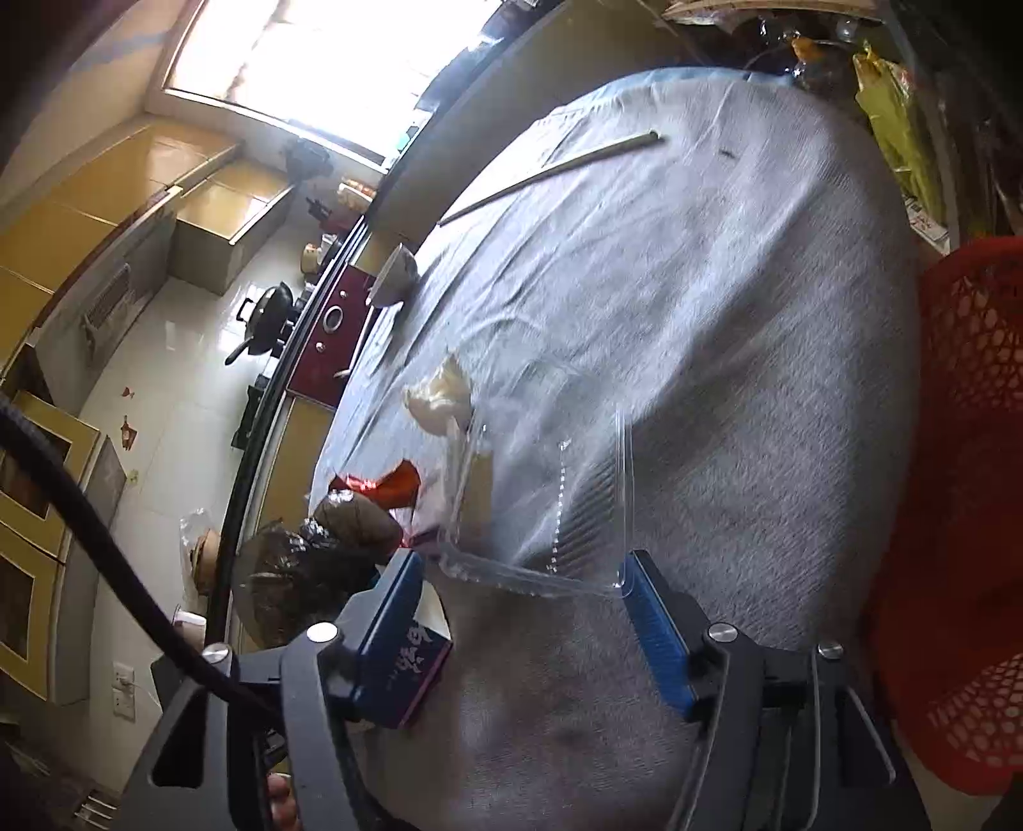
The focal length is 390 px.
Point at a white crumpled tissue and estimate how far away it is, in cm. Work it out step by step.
Position in the image: (442, 397)
Edges: (418, 424), (470, 382)
Size in pixels = sqrt((470 - 418)**2 + (424 - 382)**2) = 67 px
Physical size ~ 4.3 cm
Depth = focal length * physical size / size in pixels = 390 * 4.3 / 67 = 25.0 cm
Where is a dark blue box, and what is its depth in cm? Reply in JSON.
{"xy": [410, 672], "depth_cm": 19.1}
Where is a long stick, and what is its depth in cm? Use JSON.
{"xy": [550, 173], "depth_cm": 32.0}
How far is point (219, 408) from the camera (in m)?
1.177
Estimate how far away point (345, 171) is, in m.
1.549
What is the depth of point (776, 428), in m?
0.099
